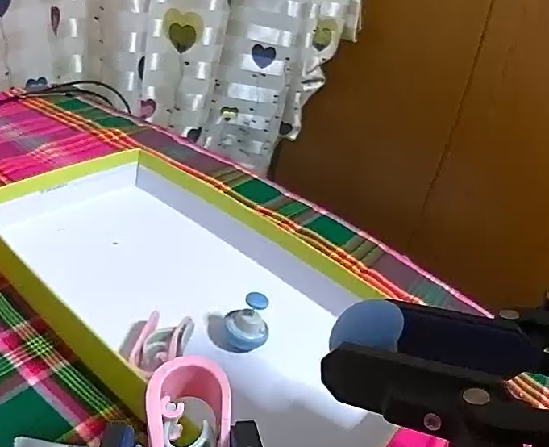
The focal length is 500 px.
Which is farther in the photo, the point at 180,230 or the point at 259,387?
the point at 180,230

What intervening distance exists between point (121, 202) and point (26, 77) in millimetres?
390

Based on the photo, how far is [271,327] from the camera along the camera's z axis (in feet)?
0.966

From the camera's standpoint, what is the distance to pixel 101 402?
0.217 m

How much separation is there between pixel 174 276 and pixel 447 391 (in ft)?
0.719

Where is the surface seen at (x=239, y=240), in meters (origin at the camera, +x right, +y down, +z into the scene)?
(-0.025, 0.012, 0.354)

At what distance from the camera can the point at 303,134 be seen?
4.012 feet

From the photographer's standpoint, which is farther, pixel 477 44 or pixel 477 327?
pixel 477 44

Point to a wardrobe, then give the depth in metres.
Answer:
(537, 18), 0.835 metres

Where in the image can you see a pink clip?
(186, 411)

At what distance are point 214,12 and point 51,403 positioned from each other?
73.8 cm

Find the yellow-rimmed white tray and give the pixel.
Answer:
[61, 276]

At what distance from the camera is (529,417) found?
0.099m

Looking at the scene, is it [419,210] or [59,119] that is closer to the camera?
[59,119]

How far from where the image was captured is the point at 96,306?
0.887 ft

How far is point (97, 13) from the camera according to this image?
677 mm

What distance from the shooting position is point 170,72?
820 millimetres

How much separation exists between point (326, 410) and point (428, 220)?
932 mm

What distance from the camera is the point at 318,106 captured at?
1169mm

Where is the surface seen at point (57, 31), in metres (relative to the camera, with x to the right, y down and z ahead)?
(-0.302, -0.295, 0.647)
